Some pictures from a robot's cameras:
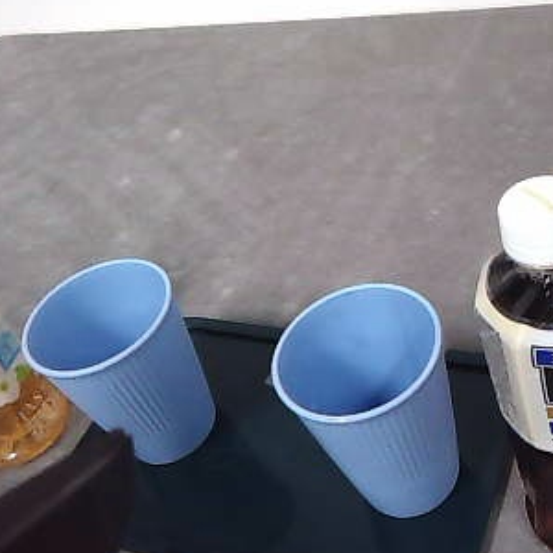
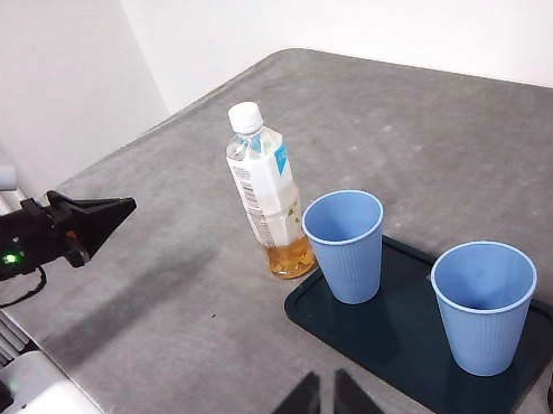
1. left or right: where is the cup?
right
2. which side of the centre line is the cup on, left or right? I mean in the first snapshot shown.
left
